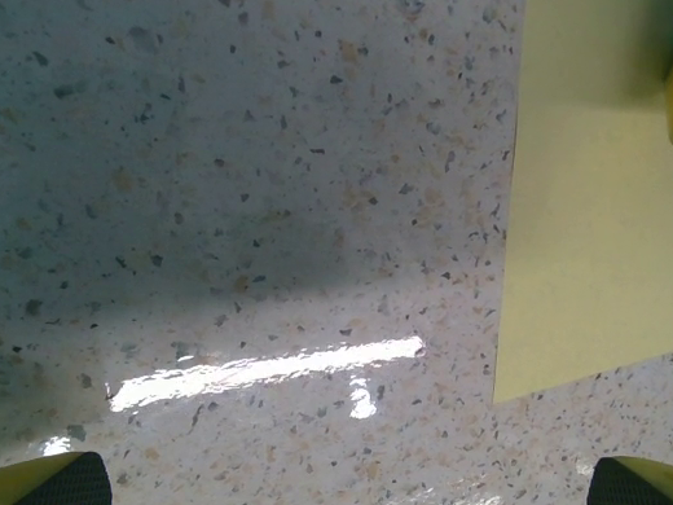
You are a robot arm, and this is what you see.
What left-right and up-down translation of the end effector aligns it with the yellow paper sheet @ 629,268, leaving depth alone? 9.1 cm to the right, 0.6 cm up
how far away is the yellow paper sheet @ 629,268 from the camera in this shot 16.3 cm
